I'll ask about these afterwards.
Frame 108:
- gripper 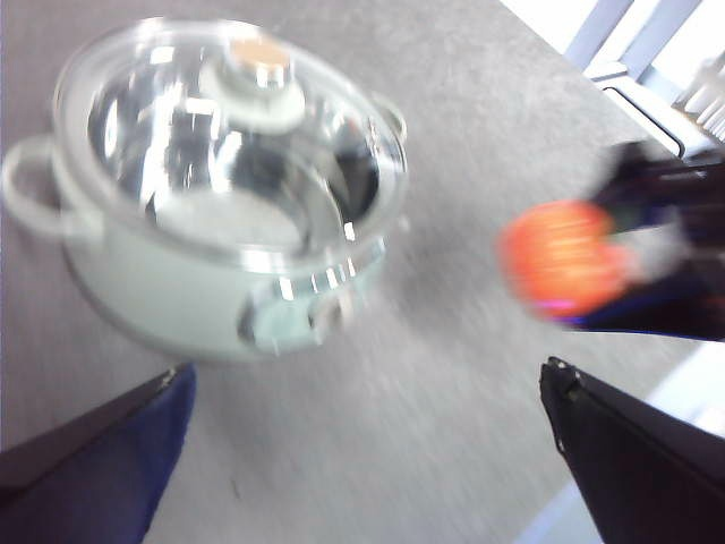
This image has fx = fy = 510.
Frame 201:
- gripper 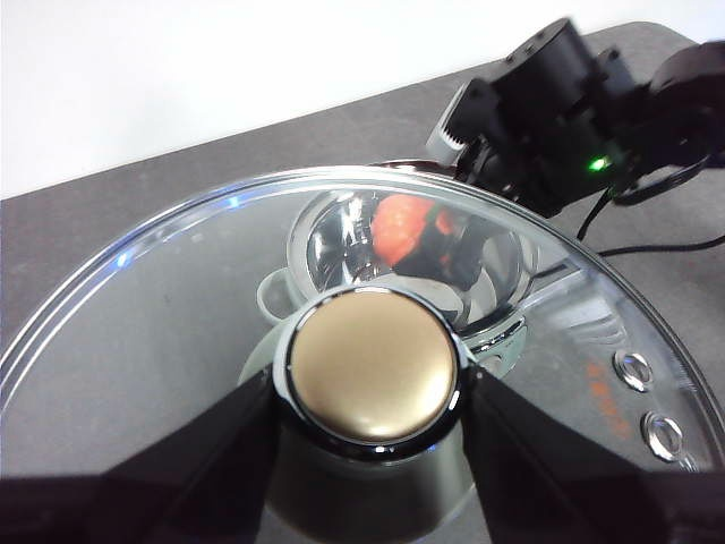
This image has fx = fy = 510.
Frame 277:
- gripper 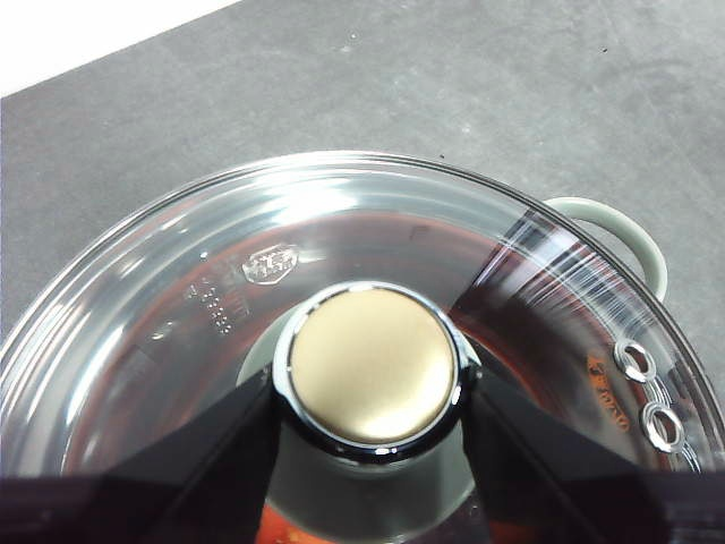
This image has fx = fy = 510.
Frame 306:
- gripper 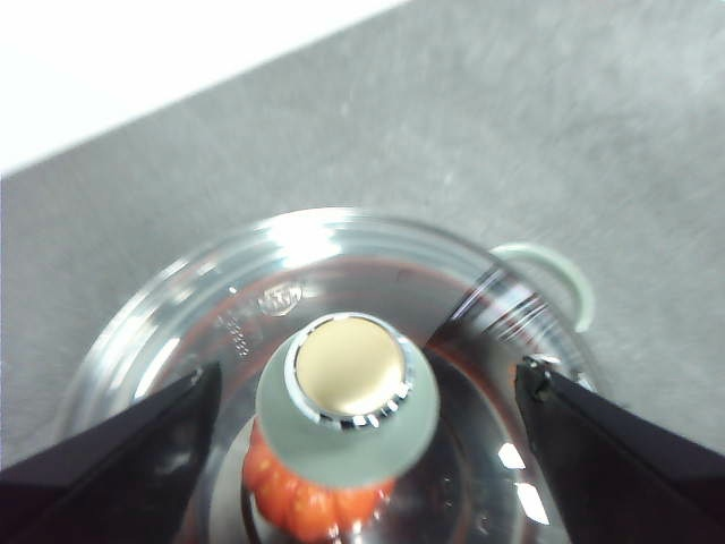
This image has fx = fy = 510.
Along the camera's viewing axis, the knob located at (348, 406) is 18.5 centimeters out.
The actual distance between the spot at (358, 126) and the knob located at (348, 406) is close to 42.7 centimeters.
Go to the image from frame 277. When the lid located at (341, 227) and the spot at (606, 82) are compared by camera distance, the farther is the spot at (606, 82).
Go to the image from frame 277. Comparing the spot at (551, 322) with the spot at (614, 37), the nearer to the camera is the spot at (551, 322).
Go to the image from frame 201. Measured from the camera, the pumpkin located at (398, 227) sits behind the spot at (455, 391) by 10.4 centimeters.
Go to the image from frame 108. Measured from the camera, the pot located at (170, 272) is 31.4 centimeters away.
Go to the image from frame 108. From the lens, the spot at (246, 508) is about 35.4 centimeters away.
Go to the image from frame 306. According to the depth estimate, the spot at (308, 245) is 29.3 centimeters from the camera.
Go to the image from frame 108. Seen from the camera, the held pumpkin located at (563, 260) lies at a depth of 28.4 centimeters.
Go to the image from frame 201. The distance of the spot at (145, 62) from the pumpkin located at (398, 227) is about 65.0 centimeters.
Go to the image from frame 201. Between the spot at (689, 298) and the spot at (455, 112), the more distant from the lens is the spot at (689, 298).
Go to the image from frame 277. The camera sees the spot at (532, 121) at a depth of 45.5 centimeters.
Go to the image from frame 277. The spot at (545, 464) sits 8.2 centimeters from the camera.
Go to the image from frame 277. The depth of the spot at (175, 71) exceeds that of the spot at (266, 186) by 24.7 centimeters.
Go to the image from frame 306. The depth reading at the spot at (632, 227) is 48.4 centimeters.
